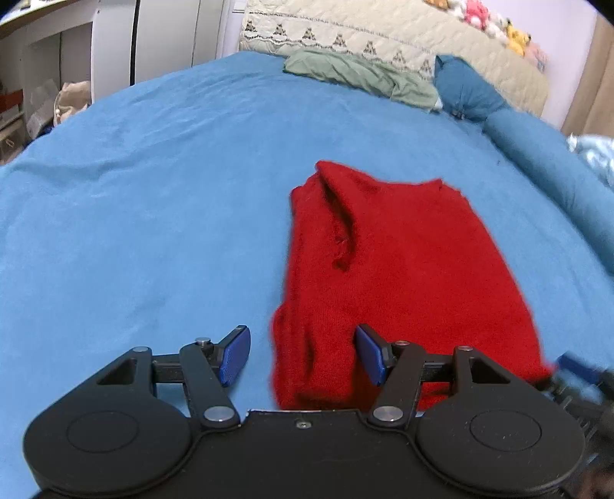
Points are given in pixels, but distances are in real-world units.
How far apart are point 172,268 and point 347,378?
0.137m

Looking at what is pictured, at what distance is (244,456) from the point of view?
0.048 meters

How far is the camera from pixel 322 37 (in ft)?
3.532

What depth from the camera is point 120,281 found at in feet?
0.546

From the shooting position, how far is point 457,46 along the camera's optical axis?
0.997m

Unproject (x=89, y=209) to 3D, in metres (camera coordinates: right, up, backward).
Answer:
(-0.197, 0.053, -0.204)

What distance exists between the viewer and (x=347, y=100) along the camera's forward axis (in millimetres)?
697

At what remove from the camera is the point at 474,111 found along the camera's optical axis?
3.504ft

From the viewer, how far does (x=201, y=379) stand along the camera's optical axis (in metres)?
0.077

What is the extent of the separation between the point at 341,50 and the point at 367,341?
4.890 feet

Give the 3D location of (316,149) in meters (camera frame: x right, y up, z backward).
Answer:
(0.018, 0.165, -0.380)

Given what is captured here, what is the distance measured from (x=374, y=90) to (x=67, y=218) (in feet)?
3.528

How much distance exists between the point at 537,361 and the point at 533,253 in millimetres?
288

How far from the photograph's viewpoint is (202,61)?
109.6cm

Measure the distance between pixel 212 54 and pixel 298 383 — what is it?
166.8 cm

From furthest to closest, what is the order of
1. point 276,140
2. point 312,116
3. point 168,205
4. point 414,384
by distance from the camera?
point 312,116 → point 276,140 → point 168,205 → point 414,384

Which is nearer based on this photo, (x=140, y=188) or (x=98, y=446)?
(x=98, y=446)

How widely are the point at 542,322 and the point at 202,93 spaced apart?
2.277 ft

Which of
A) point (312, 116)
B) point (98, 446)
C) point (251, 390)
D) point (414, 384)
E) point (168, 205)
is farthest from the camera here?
point (312, 116)

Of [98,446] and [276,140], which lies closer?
[98,446]

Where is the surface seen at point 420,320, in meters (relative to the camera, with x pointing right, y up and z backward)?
(0.073, -0.034, -0.167)

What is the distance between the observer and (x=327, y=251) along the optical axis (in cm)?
19.0

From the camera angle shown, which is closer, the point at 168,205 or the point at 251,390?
the point at 251,390
